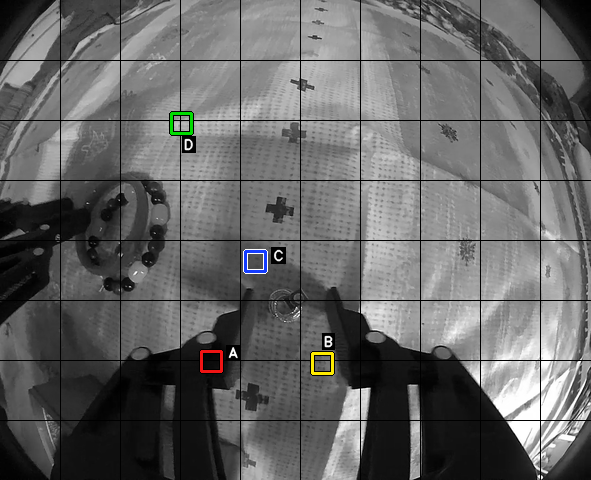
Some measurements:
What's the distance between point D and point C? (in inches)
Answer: About 4.8 inches.
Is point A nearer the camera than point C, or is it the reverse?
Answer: It looks like point A is nearer.
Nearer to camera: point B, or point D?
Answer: The nearer one is point B.
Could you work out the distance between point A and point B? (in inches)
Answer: Approximately 2.7 inches.
